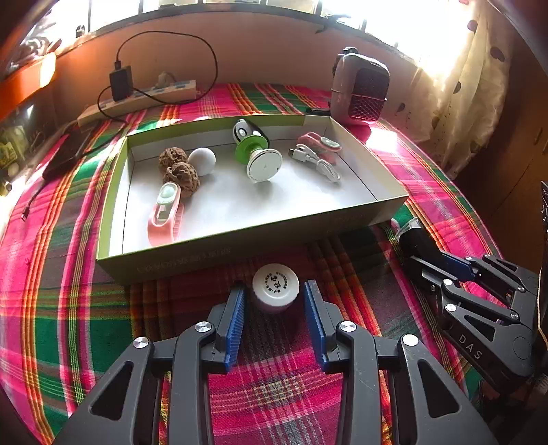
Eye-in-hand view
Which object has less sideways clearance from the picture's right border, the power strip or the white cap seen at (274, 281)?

The white cap

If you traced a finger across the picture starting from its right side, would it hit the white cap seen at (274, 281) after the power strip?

No

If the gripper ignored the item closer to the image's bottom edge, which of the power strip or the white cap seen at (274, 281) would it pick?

The power strip

